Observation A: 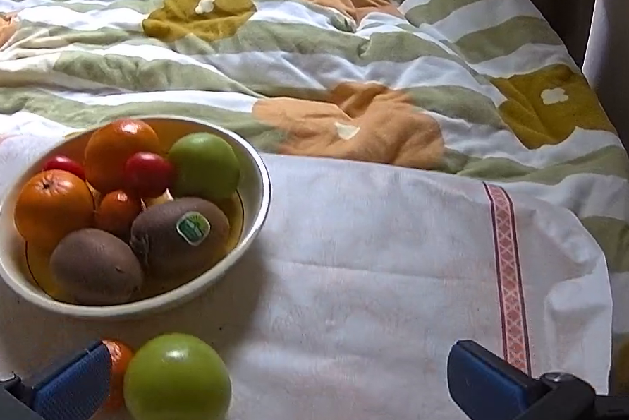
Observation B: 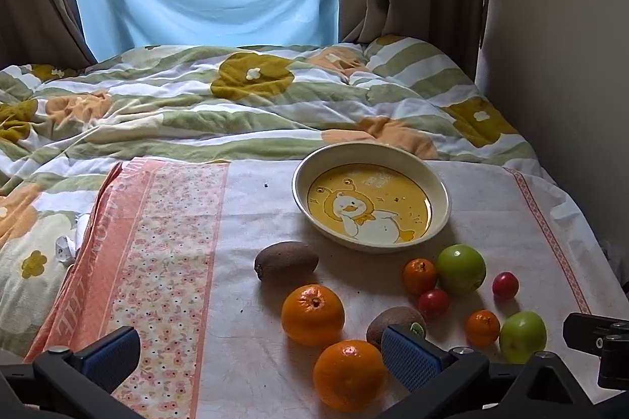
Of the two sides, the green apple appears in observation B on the right.
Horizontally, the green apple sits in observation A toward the left.
